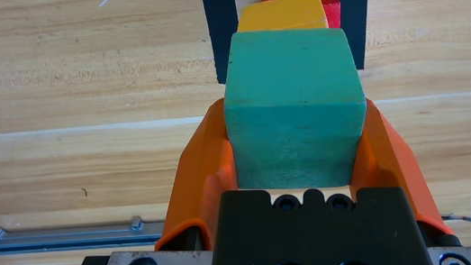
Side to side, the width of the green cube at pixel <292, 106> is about 4 cm.
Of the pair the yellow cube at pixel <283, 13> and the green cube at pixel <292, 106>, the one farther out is the yellow cube.
